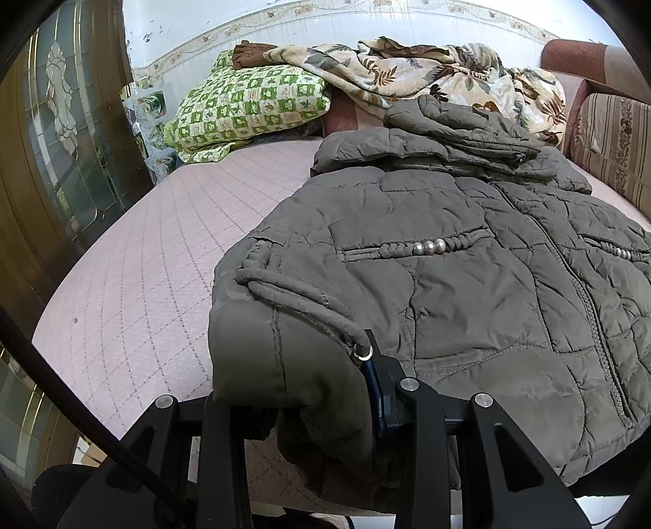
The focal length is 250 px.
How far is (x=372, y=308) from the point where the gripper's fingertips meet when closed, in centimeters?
3.3

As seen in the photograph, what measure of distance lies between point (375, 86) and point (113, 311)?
712 mm

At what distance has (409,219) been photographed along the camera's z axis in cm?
20.0

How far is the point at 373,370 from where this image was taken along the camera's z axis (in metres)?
0.084

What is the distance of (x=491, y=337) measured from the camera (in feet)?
0.352

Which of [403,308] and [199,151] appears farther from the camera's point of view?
[199,151]

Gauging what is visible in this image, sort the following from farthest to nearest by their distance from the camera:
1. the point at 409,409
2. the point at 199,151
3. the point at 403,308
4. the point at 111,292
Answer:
the point at 199,151
the point at 111,292
the point at 403,308
the point at 409,409

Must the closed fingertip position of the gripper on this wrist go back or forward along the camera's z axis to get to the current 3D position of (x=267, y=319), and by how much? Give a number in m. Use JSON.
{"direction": "back", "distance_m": 0.049}

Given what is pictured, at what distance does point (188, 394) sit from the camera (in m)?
0.134

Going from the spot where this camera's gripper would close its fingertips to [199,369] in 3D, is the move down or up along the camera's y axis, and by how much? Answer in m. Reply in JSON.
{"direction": "down", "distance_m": 0.032}

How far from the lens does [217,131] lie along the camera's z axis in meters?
0.579

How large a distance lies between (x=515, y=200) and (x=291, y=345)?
0.287 metres

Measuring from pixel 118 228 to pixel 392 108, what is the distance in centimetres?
61.3

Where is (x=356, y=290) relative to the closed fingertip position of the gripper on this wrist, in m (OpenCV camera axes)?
(0.019, -0.023, 0.020)

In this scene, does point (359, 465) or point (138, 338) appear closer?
point (359, 465)

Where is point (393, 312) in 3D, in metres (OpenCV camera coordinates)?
(0.039, 0.023, 0.137)

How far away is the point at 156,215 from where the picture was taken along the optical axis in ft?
1.317

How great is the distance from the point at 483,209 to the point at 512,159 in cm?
14.6

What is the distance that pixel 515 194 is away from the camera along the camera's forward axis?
0.747 feet

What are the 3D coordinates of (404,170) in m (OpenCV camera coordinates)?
(0.102, -0.129, 0.290)

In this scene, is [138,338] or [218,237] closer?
[138,338]

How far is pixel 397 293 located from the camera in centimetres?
14.6

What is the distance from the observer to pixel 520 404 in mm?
75

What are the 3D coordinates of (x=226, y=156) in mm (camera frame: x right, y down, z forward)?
(-282, -330, 625)

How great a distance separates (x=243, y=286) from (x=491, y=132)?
393 mm

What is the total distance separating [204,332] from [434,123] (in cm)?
37.4

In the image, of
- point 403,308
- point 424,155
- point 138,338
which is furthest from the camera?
point 424,155
